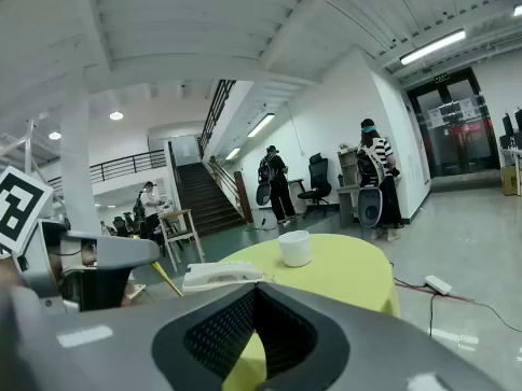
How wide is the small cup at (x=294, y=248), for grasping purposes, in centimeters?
around 9.6 centimeters
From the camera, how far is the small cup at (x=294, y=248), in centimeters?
around 49.1 centimeters
